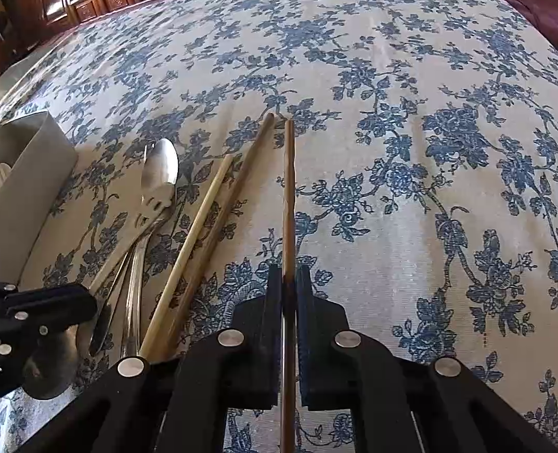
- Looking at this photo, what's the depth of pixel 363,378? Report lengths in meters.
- Along the camera's viewing axis, pixel 363,378 is 0.068 metres out.
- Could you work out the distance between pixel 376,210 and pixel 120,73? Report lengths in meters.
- The Euclidean distance from pixel 376,210 to pixel 120,73 measures 0.359 metres.
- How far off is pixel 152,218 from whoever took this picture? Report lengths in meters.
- Pixel 152,218 lies at roughly 0.195 metres from the camera.
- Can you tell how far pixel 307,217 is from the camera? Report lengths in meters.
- The depth at pixel 307,217 is 0.177 metres.
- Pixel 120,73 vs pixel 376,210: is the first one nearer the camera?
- Nope.
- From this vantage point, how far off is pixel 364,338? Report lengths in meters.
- By my estimate, pixel 364,338 is 0.082 metres from the camera.
